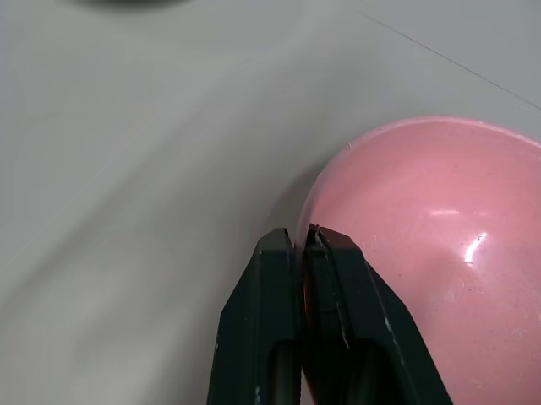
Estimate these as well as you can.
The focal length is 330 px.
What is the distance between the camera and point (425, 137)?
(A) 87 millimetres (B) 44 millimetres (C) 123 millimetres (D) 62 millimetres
C
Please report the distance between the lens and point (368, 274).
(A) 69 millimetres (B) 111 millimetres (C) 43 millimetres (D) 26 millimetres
A
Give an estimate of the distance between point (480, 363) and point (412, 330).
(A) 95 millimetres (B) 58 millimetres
A
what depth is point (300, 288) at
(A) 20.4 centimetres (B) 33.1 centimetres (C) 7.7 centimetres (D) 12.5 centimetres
C
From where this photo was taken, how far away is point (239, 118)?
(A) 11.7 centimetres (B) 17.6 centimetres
B
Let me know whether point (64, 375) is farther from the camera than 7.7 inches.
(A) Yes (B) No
B
